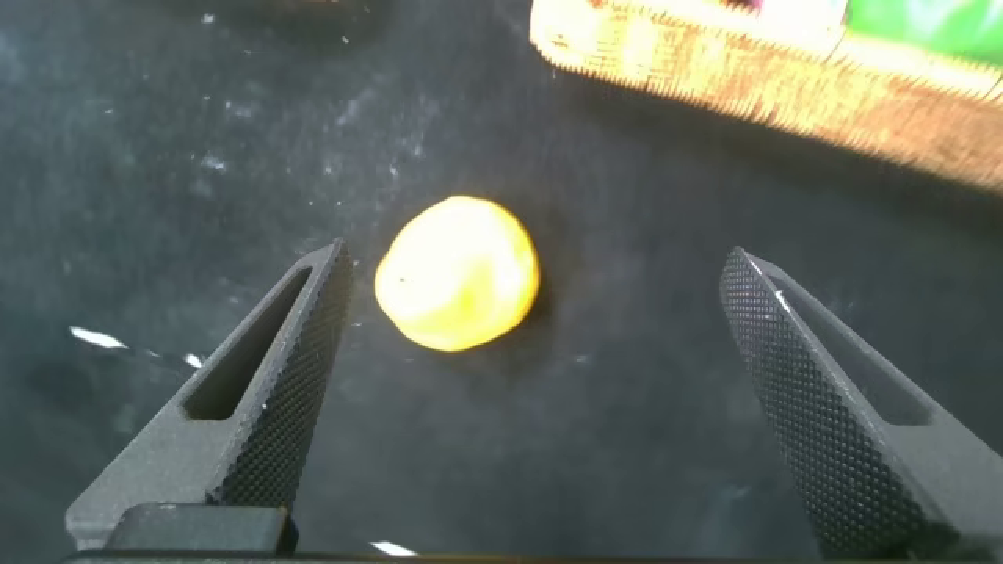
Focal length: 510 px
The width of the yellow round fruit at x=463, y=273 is 7.0 cm.
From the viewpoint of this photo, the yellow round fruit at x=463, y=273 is 20.0 cm away.
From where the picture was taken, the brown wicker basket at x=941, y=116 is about 20.4 cm away.
